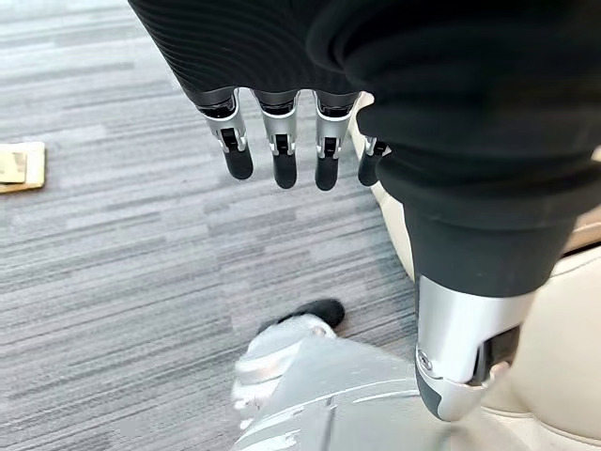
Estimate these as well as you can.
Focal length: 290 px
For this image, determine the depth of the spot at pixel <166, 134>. 704 mm
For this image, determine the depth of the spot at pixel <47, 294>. 555 mm
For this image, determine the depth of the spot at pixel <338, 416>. 172 mm
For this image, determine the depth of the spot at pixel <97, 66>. 736 mm
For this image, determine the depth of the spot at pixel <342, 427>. 162 mm
